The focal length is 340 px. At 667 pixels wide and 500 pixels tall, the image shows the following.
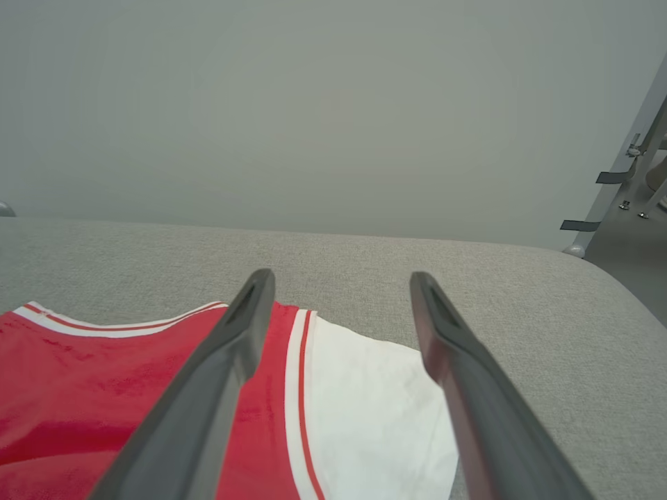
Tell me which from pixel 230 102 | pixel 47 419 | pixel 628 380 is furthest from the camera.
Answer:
pixel 230 102

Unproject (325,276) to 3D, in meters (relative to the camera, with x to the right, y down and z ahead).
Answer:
(-0.008, 0.027, 0.337)

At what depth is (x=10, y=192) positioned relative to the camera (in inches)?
26.99

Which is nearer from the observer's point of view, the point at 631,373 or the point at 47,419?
the point at 47,419

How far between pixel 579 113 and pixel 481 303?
0.39 meters

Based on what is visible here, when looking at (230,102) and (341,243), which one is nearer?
(341,243)

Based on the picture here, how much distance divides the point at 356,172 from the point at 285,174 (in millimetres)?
127

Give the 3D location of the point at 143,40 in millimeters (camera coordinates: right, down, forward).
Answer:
(-284, -314, 493)

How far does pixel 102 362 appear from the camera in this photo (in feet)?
0.76

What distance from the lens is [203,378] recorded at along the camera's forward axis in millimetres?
70

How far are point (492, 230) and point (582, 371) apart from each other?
0.41 metres

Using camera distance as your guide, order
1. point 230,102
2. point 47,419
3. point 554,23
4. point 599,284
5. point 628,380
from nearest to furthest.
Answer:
point 47,419 → point 628,380 → point 599,284 → point 554,23 → point 230,102

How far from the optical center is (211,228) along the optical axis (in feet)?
1.39

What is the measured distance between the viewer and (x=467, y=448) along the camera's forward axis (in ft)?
0.21

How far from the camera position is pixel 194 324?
26.2cm

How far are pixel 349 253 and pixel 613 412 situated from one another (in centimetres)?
25.7

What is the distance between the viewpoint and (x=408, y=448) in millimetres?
202

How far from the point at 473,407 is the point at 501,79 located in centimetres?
54.6

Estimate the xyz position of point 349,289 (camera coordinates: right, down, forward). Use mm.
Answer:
(15, 37, 321)

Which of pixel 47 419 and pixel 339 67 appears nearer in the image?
pixel 47 419

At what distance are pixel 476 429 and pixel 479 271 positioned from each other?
1.064 ft

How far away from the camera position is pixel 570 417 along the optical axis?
0.745 ft

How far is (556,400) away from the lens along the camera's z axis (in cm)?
23.7
